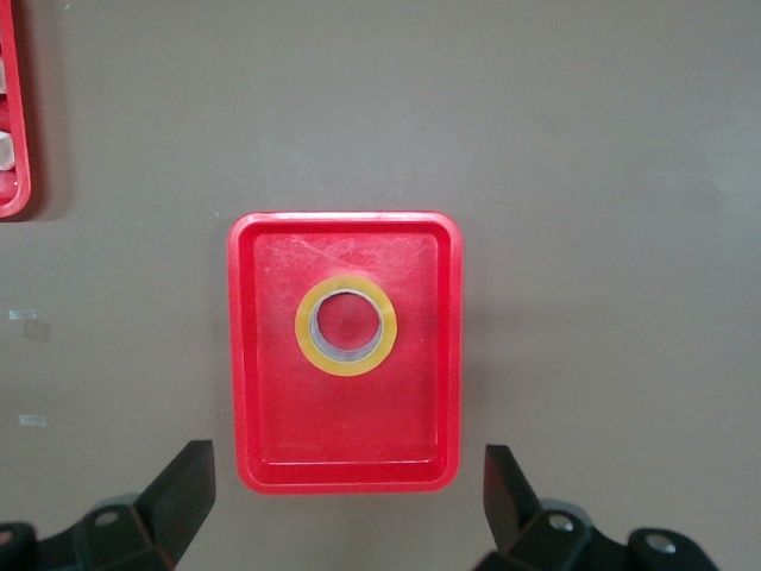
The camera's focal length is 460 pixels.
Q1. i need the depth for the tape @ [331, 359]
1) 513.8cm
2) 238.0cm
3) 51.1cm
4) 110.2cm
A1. 3) 51.1cm

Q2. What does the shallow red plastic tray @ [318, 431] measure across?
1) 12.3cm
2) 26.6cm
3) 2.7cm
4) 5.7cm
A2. 2) 26.6cm

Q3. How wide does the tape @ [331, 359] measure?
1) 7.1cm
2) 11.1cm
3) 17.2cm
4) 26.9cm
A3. 2) 11.1cm

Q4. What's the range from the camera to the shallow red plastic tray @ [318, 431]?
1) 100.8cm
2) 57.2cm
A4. 2) 57.2cm

